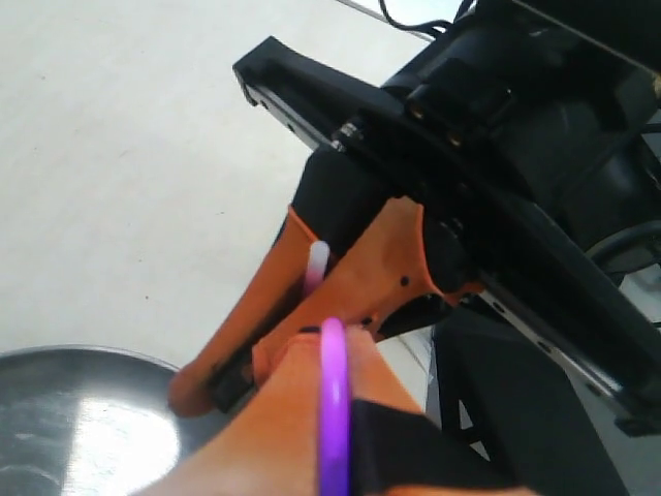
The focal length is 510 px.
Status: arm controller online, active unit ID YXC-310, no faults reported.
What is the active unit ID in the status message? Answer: The active unit ID is YXC-310.
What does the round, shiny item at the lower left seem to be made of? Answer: It seems to be made of shiny grey metal.
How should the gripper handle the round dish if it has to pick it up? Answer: Grip it gently by the rim and keep it level so that it doesn't tip or slip.
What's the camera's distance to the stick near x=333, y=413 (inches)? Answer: 3.1 inches
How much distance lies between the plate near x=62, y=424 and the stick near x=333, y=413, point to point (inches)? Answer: 10.5 inches
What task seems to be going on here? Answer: A robot gripper seems to be reaching or working near a round metal dish on a pale surface.
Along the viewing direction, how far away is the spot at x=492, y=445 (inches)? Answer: 15.8 inches
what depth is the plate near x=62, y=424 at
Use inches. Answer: 11.2 inches
